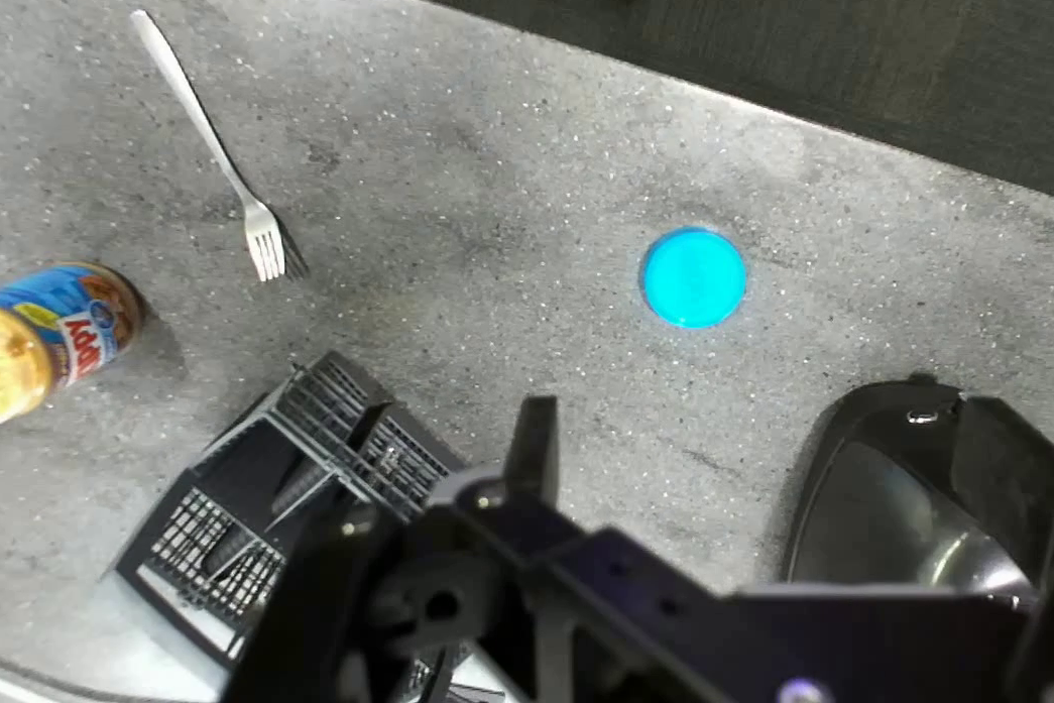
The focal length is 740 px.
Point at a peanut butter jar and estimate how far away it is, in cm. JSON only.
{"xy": [56, 334], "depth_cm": 46.3}
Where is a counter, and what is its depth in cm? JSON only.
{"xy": [469, 128], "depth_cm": 50.3}
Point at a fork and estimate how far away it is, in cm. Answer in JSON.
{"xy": [262, 225], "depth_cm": 52.0}
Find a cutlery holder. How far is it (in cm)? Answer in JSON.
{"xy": [318, 400], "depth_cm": 49.7}
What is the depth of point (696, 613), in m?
0.084
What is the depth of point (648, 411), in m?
0.589
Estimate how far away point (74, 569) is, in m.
0.627
